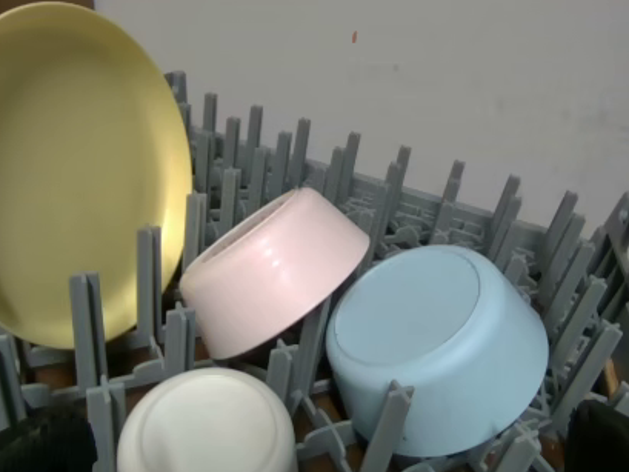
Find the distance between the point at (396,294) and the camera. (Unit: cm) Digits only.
26.1
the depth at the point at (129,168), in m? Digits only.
0.330
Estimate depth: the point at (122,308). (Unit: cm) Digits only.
32.1
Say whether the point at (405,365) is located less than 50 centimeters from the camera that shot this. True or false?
true
